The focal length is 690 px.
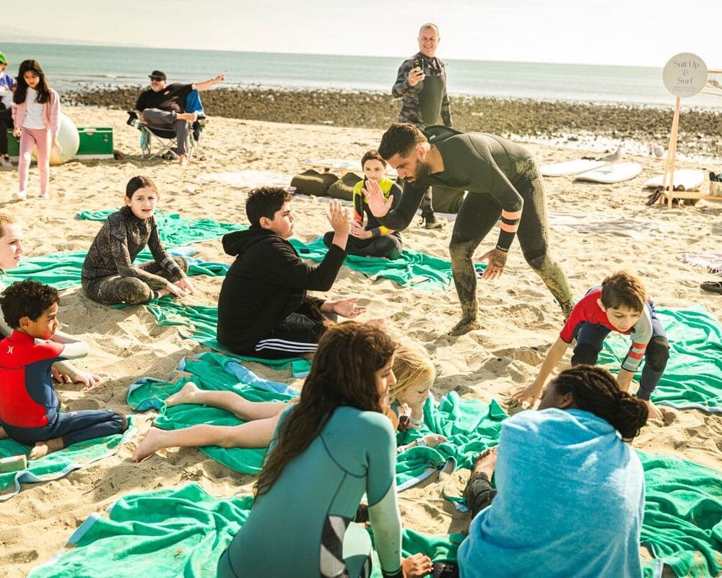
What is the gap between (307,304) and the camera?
4.84 m

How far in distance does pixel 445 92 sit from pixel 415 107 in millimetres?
506

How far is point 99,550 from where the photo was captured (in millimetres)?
2777

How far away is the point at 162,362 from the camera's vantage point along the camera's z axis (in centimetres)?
454

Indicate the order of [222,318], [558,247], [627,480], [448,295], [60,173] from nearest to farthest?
[627,480] → [222,318] → [448,295] → [558,247] → [60,173]

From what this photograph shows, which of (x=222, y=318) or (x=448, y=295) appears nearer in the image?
(x=222, y=318)

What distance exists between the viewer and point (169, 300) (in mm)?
5488

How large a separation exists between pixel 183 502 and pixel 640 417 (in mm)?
1979

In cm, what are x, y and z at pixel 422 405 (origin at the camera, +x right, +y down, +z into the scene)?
(33, 62, 370)

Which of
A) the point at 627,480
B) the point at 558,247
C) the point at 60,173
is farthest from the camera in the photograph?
the point at 60,173

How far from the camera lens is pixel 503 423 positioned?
234cm

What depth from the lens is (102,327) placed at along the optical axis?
16.4ft

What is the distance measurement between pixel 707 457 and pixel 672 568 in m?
1.04

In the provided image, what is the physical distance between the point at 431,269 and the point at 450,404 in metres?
2.60

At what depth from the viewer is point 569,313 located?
543cm

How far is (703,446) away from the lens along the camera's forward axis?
12.4 ft

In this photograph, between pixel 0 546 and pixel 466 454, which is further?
pixel 466 454

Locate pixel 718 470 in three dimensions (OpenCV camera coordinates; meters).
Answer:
(1.82, 0.93, 3.53)

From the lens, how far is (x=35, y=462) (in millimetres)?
3330

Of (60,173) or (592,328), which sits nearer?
(592,328)

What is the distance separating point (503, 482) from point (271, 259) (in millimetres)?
2440

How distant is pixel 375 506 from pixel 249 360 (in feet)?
8.24

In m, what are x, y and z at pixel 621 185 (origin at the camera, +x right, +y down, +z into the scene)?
(4.17, -1.66, 11.07)
